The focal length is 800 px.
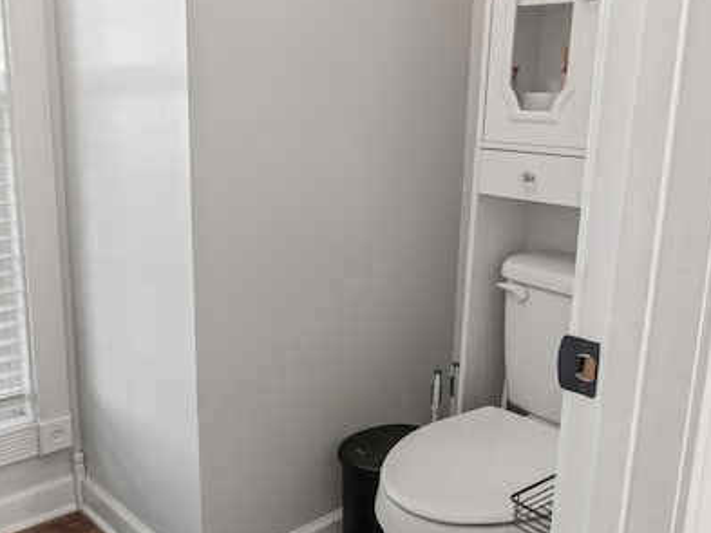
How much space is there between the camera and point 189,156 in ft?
5.41

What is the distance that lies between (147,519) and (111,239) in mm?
743

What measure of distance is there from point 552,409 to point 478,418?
0.20 metres

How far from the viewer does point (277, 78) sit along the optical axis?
1.76 meters

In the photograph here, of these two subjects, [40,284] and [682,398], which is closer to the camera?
[682,398]

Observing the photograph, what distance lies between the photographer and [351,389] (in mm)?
2115

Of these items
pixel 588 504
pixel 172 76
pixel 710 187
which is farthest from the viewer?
pixel 172 76

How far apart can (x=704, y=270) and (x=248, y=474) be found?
54.0 inches

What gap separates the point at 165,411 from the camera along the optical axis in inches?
74.8

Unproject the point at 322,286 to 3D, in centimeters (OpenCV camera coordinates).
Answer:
(-8, 5, 197)

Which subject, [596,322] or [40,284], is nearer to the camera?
[596,322]

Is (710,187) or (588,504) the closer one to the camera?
(710,187)

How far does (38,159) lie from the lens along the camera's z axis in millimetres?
2029

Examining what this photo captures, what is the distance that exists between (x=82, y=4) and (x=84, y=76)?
0.57 ft

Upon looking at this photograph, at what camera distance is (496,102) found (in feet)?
6.42

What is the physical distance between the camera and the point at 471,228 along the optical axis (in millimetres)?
2086

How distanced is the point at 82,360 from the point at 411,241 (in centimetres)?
98

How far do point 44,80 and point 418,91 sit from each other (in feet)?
3.18

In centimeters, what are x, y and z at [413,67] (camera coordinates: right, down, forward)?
(14, -51, 206)

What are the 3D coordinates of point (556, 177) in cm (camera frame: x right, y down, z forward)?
(45, -20, 188)

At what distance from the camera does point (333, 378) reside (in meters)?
2.06

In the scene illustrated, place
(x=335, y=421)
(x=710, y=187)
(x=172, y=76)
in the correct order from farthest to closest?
(x=335, y=421)
(x=172, y=76)
(x=710, y=187)

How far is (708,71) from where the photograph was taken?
0.75 m
